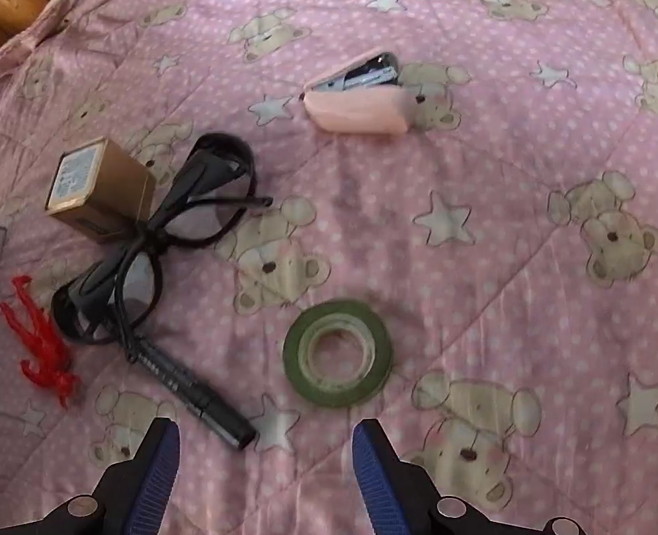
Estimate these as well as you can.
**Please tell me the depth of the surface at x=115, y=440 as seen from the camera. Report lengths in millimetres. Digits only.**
190

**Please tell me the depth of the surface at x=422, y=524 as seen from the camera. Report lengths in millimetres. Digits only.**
69

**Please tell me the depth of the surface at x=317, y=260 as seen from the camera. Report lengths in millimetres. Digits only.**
197

